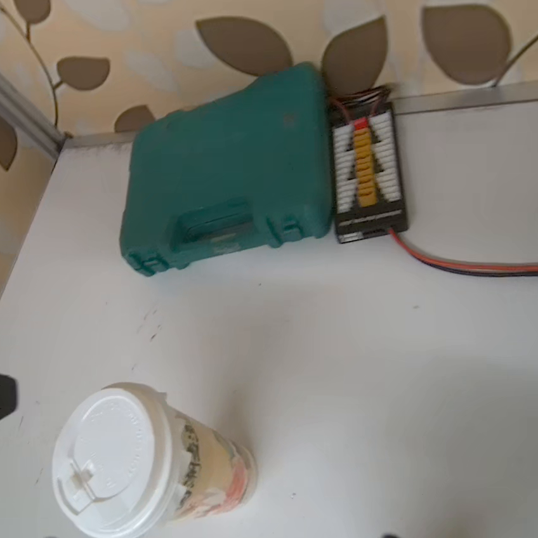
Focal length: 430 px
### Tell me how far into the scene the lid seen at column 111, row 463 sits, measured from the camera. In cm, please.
Approx. 27.0 centimetres.

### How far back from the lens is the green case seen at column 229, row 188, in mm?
Approx. 464 millimetres.

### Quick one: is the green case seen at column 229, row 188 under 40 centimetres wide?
Yes.

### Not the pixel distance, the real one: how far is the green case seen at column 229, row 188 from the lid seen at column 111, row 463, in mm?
Approx. 304 millimetres.

